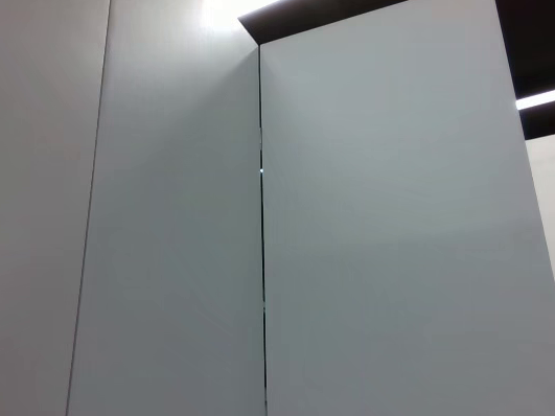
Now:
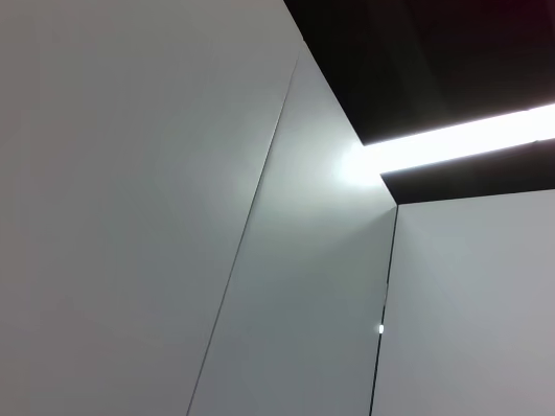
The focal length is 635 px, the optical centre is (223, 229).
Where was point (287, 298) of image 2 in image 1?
[162, 164]
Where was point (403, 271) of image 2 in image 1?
[274, 113]
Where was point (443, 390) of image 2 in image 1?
[325, 219]
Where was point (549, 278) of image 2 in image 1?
[406, 94]
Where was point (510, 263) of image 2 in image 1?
[370, 86]
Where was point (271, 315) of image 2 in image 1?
[148, 184]
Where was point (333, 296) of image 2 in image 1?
[209, 152]
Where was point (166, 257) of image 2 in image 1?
[18, 148]
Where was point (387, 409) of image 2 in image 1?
[277, 247]
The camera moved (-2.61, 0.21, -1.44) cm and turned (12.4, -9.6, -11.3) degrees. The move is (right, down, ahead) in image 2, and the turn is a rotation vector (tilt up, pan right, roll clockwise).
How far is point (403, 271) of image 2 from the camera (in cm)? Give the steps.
Same point in image 1: (274, 113)
Lens distortion: small
With the camera's turn undone = (274, 113) rotated by (-12.4, 9.6, 11.3) degrees = (391, 273)
Parallax in x = 391 - 403 = -12 px
Pixels from centre = 391 - 223 = 168 px
Depth = (focal length · move right - pixels from centre · move ahead) / parallax = (635 · (-2.61) - 168 · (-1.44)) / (-12) = (-1657.35 - (-241.92)) / (-12) = -1415.43 / (-12) = 118.0 cm
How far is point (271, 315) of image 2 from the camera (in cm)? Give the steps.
Same point in image 1: (148, 184)
Lens distortion: small
With the camera's turn undone = (148, 184) rotated by (-12.4, 9.6, 11.3) degrees = (251, 318)
Parallax in x = 251 - 271 = -20 px
Pixels from centre = 251 - 223 = 28 px
Depth = (focal length · move right - pixels from centre · move ahead) / parallax = (635 · (-2.61) - 28 · (-1.44)) / (-20) = (-1657.35 - (-40.32)) / (-20) = -1617.03 / (-20) = 80.9 cm
